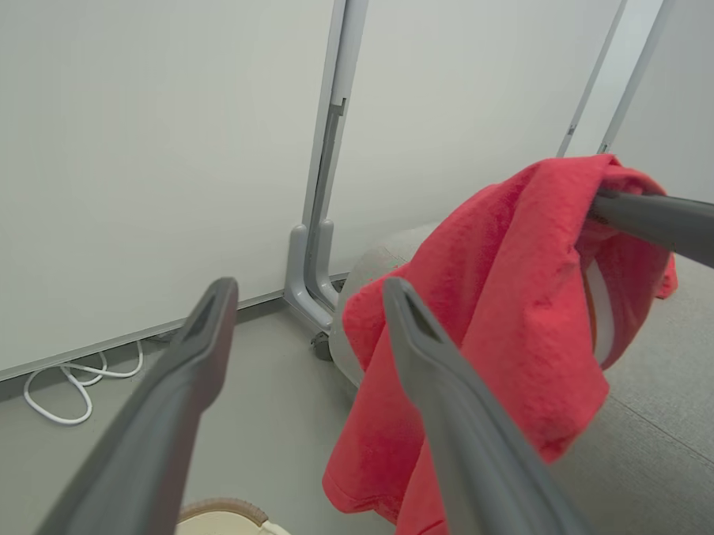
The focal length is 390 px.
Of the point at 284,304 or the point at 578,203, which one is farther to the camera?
the point at 284,304

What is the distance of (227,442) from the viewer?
2.033ft

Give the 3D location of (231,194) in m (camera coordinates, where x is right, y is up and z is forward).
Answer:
(-0.226, 0.132, 0.682)

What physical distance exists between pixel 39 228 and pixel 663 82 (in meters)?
1.665

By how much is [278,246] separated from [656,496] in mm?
687

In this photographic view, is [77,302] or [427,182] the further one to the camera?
[427,182]

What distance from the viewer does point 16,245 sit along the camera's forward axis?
1.584 feet

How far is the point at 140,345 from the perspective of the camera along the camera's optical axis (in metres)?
0.739

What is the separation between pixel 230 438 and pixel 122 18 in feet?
2.074

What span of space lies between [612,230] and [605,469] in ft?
0.972

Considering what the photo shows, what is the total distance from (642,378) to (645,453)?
0.070 metres

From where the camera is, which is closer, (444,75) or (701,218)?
(701,218)

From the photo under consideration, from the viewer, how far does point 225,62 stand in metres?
0.566

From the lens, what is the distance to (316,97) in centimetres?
71.1

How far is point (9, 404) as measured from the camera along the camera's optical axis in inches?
22.78

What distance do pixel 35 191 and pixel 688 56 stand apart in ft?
5.452

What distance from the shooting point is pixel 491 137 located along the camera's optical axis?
1164mm

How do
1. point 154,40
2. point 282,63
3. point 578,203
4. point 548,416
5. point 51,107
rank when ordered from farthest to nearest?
point 282,63 > point 154,40 > point 51,107 > point 578,203 > point 548,416

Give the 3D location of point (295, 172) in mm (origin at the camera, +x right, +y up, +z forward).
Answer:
(-122, 189, 760)

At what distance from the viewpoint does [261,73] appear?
2.017 ft

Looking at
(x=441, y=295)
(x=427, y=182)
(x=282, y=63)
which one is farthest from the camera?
(x=427, y=182)

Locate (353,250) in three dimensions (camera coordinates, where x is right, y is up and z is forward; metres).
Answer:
(-0.008, 0.043, 1.013)

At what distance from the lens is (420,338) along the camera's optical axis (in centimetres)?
8.3
